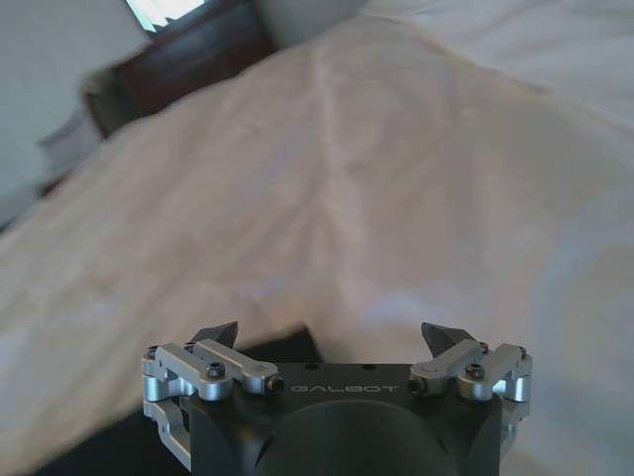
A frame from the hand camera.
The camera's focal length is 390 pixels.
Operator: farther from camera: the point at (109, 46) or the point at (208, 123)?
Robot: The point at (109, 46)
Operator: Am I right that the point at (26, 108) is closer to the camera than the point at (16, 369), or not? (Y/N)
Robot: N
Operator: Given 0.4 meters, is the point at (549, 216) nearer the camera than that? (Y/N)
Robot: Y
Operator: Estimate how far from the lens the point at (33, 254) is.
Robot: 0.733 meters
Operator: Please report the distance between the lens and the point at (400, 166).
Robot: 0.402 meters
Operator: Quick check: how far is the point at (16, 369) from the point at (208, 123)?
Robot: 0.690 meters
